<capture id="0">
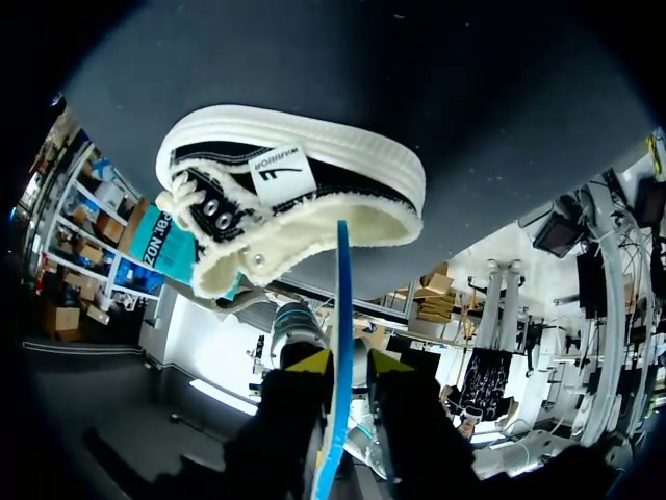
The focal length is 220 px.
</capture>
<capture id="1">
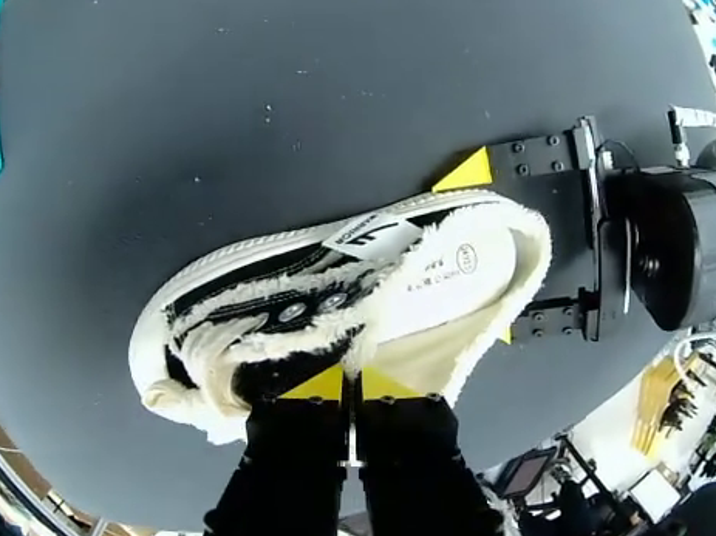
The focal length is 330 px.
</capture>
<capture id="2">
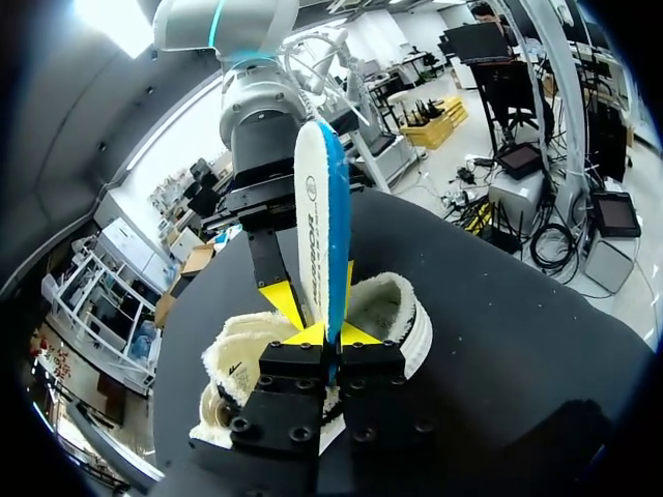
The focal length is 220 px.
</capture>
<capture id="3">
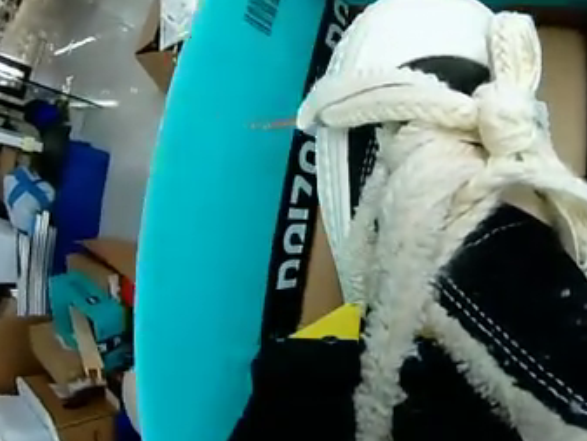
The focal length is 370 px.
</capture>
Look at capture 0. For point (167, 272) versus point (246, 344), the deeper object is point (246, 344).
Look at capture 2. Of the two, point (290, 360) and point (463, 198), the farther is point (463, 198).
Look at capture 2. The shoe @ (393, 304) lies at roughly 0.15 meters from the camera.
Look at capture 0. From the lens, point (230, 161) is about 0.12 meters away.
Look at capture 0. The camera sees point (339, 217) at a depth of 0.18 meters.
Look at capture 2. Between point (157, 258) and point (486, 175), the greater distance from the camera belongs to point (157, 258).
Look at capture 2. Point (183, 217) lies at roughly 3.70 meters from the camera.
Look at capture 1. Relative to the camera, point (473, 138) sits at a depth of 0.18 meters.
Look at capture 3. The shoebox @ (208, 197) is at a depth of 0.17 meters.
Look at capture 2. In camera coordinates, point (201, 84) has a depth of 2.88 meters.
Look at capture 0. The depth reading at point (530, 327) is 2.51 meters.
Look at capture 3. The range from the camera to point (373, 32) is 0.11 meters.
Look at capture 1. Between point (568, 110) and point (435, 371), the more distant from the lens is point (568, 110).
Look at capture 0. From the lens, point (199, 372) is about 2.92 meters away.
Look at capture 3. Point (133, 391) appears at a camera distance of 0.96 meters.
